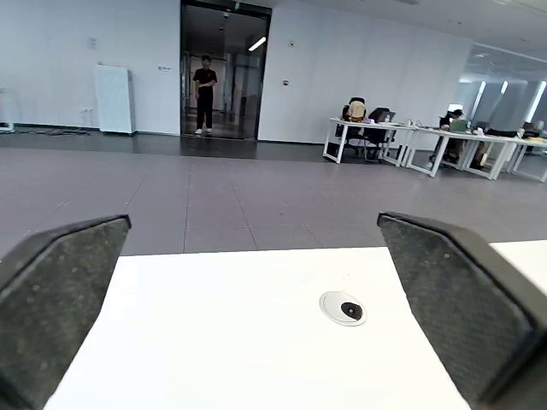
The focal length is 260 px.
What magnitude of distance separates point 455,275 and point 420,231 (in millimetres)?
15

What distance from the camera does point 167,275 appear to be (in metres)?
0.400

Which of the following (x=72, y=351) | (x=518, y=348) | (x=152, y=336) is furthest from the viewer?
(x=152, y=336)

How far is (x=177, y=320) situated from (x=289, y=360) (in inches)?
5.67

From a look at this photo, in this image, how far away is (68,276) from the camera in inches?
2.71

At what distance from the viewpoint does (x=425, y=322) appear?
0.237ft

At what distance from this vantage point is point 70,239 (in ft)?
0.228

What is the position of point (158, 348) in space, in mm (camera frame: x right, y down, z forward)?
(-121, 147, 285)

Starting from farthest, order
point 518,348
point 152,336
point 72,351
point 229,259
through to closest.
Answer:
point 229,259
point 152,336
point 72,351
point 518,348

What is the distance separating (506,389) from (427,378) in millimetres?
298

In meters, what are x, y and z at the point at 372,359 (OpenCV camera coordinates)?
(0.117, 0.165, 0.295)

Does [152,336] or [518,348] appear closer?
[518,348]

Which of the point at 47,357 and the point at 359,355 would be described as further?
the point at 359,355

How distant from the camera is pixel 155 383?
25.0cm

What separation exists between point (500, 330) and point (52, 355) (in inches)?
3.89

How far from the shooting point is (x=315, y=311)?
0.357 meters

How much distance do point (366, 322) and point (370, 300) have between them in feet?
0.167

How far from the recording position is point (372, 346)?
0.312 meters

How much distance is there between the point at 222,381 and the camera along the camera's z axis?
0.257 metres

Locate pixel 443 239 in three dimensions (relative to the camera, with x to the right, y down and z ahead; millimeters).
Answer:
(45, 7, 66)

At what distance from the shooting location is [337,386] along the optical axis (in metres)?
0.262

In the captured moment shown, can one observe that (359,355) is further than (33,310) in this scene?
Yes

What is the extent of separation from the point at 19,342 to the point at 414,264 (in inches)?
3.92
